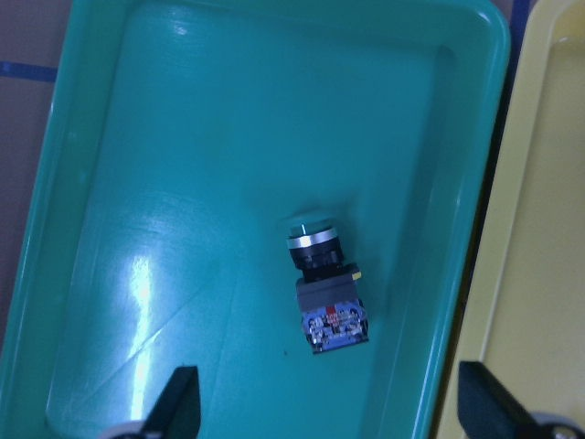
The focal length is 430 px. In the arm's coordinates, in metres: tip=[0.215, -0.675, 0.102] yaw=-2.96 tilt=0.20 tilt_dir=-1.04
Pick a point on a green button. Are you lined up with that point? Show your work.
Green button: at (324, 283)
Where the gripper would land: (326, 336)
Offset right in the image ≈ 0.000 m
Offset up in the image ≈ 0.028 m
Image right, in the arm's axes = (cos(yaw), sin(yaw)) = (cos(-2.96), sin(-2.96)) = (-0.984, -0.181)
Image up, in the arm's axes = (-sin(yaw), cos(yaw)) = (0.181, -0.984)
Move = offset right × image right + offset up × image up = 0.000 × (-0.984, -0.181) + 0.028 × (0.181, -0.984) = (0.005, -0.028) m
Target = tip + move = (0.215, -0.675) + (0.005, -0.028) = (0.220, -0.703) m
Length of the move = √(0.005² + (-0.028)²) = 0.028 m
Lined up (within 0.02 m)? 0.028 ≥ 0.02, so no
